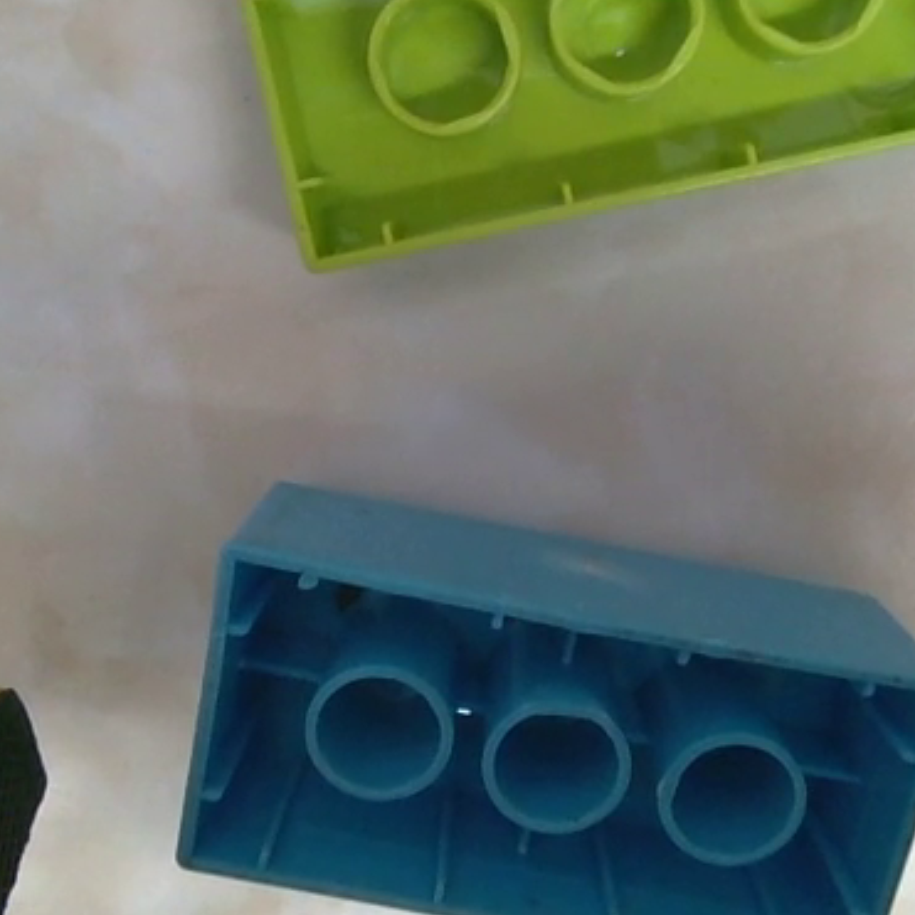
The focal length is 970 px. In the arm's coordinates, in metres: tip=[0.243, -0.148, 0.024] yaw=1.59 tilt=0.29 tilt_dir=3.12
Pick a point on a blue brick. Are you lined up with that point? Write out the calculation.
Blue brick: pixel (474, 721)
Where the gripper would land: (480, 744)
Gap right in the picture ≈ 0.000 m
Gap up in the picture ≈ 0.001 m
Picture right, in the arm's axes = (cos(yaw), sin(yaw)) = (cos(1.59), sin(1.59)) = (-0.019, 1.000)
Picture up, in the arm's axes = (-sin(yaw), cos(yaw)) = (-1.000, -0.019)
Move = gap right × picture right + gap up × picture up = 0.000 × (-0.019, 1.000) + 0.001 × (-1.000, -0.019) = (-0.001, 0.000) m
Target = tip + move = (0.243, -0.148) + (-0.001, 0.000) = (0.242, -0.148) m
Distance to move = √((-0.001)² + 0.000²) = 0.001 m
Lined up (within 0.02 m)? 0.001 < 0.02, so yes
